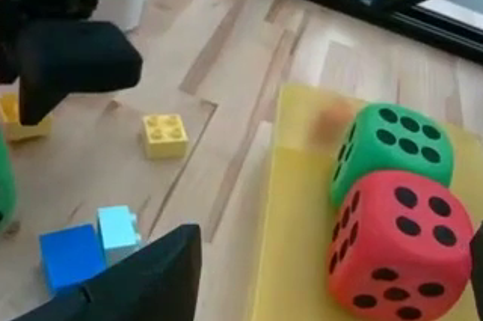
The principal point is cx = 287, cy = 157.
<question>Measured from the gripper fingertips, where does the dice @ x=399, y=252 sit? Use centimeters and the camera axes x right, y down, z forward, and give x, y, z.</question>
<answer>(5.8, 4.0, 19.1)</answer>
